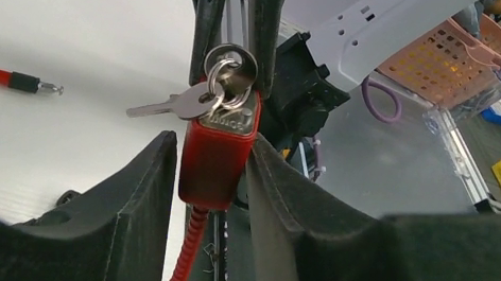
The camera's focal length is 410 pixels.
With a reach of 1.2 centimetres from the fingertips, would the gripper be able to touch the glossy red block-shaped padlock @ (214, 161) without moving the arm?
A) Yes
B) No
B
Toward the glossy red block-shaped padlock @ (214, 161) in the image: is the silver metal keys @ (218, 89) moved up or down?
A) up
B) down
B
